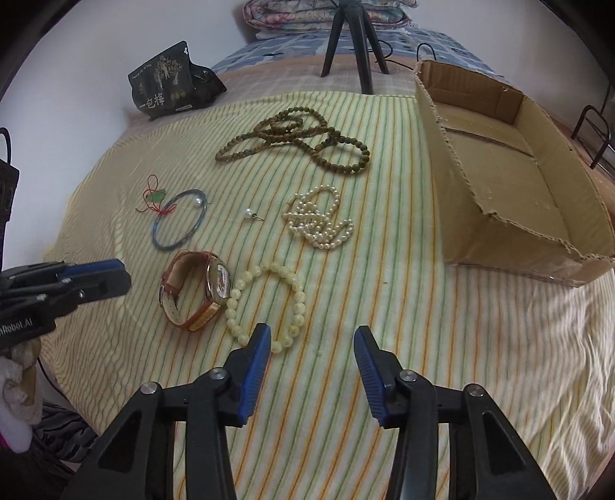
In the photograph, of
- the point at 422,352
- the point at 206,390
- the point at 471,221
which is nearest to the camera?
the point at 206,390

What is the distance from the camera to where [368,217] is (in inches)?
6.62

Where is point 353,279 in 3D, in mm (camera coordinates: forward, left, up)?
(151, -29, -8)

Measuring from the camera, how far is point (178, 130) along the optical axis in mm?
299

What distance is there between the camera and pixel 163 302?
0.154 meters

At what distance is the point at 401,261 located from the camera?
0.150 meters

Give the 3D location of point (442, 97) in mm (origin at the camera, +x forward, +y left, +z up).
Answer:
(214, -175, 223)

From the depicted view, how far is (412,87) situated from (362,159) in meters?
0.228

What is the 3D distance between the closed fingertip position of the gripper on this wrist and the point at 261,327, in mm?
30

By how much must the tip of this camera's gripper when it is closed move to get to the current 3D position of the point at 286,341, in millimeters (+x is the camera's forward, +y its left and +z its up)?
(12, 15, -9)

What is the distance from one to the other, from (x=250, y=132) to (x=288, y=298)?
21.5 centimetres

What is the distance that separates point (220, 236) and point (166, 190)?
12.5 cm

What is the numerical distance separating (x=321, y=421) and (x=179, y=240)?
0.185 m

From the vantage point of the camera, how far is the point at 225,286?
0.516 ft

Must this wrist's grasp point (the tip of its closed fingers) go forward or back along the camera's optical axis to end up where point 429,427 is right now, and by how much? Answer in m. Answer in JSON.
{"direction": "back", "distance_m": 0.080}

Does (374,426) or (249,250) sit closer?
(374,426)

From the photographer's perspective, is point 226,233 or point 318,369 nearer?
point 318,369

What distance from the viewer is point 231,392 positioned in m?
0.071

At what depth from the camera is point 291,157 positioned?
0.211 m

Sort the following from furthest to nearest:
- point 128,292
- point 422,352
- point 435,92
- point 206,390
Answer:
1. point 435,92
2. point 128,292
3. point 422,352
4. point 206,390

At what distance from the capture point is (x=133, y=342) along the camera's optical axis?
159 mm

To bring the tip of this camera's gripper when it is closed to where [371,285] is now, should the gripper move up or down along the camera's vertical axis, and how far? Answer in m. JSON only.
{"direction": "up", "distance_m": 0.025}

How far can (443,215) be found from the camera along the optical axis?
0.142 m

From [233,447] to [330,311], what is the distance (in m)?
0.114

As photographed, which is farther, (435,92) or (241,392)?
(435,92)

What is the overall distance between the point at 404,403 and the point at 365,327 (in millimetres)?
52

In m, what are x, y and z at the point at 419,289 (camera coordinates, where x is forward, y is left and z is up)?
(0.140, -0.071, -0.014)
